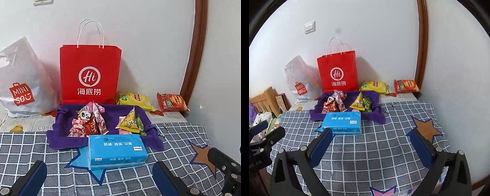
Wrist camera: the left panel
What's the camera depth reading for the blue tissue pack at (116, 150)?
In camera coordinates, the blue tissue pack at (116, 150) has a depth of 0.336 m.
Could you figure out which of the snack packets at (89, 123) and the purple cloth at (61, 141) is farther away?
When the snack packets at (89, 123) and the purple cloth at (61, 141) are compared by camera distance, the farther is the snack packets.
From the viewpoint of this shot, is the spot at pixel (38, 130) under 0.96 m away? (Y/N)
Y.
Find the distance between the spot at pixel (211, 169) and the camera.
The z-distance from the camera to the spot at pixel (211, 169) is 0.372 m.
